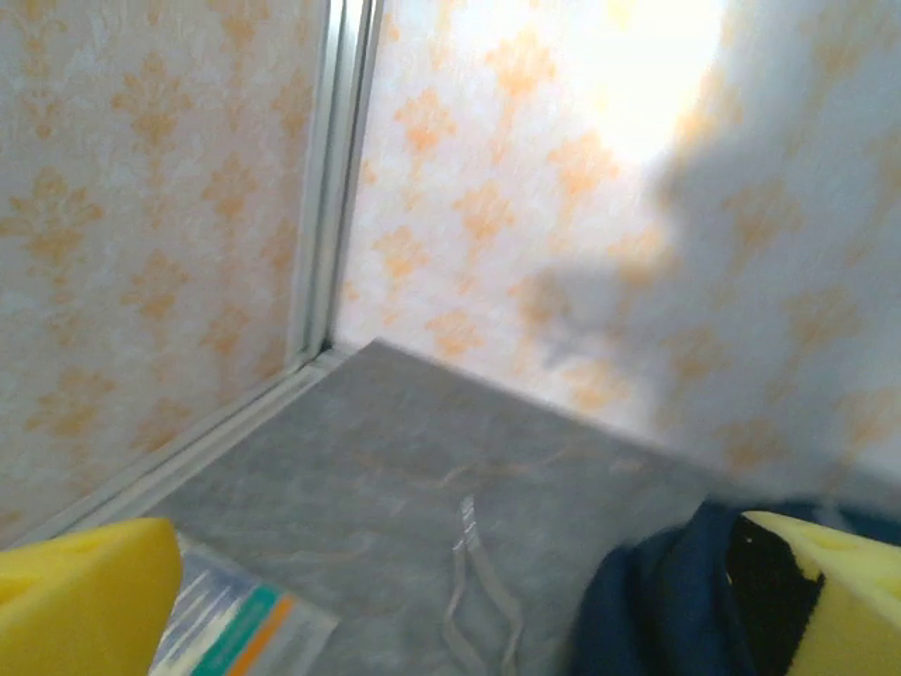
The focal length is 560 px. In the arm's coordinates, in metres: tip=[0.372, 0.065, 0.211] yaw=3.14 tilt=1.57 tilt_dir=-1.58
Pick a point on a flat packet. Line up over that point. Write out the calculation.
Flat packet: pixel (232, 620)
Going straight down, the gripper lands: below the picture
Offset right in the picture ~ -0.070 m
Offset up in the picture ~ 0.122 m
Picture right, in the arm's axes = (cos(yaw), sin(yaw)) = (cos(3.14), sin(3.14)) = (-1.000, 0.002)
Picture up, in the arm's axes = (-sin(yaw), cos(yaw)) = (-0.002, -1.000)
Move = offset right * picture right + offset up * picture up = -0.070 * (-1.000, 0.002) + 0.122 * (-0.002, -1.000) = (0.070, -0.122) m
New position = tip + move = (0.372, 0.065) + (0.070, -0.122) = (0.442, -0.057) m
Length of the move = sqrt(0.070**2 + (-0.122)**2) = 0.141 m
Lined up already (within 0.02 m)? 0.141 >= 0.02, so no
